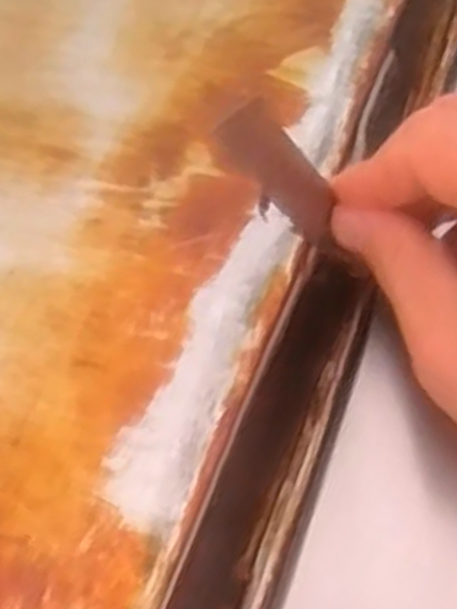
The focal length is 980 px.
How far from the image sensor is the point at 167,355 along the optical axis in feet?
0.96

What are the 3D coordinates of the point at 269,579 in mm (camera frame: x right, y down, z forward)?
(12, 80, 287)

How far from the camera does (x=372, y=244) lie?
29.5cm

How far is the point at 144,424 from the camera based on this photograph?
28.0 centimetres

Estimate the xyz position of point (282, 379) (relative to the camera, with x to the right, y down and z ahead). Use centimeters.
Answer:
(1.7, 2.3, 29.8)

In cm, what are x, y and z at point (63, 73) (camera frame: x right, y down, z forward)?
(-6.1, -8.6, 36.6)

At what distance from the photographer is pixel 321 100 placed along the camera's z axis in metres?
0.33

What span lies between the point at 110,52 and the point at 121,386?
0.14m

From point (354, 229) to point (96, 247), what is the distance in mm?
83

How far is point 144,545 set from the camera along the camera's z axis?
10.31 inches

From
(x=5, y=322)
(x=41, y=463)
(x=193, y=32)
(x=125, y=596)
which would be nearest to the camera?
(x=125, y=596)

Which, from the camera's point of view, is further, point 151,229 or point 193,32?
point 193,32

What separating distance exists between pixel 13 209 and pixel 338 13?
0.14 meters

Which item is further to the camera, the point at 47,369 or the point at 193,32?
the point at 193,32

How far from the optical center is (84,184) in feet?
1.10

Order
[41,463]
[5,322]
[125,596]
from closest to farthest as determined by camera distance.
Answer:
[125,596]
[41,463]
[5,322]

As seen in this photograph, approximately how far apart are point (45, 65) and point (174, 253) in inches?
4.19

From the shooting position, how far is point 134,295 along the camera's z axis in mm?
306

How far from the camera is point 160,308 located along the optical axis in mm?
301

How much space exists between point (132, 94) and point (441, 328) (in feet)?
0.49

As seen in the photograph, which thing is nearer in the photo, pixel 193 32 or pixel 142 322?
pixel 142 322

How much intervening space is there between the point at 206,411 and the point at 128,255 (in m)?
0.06

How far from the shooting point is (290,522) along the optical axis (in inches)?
11.64
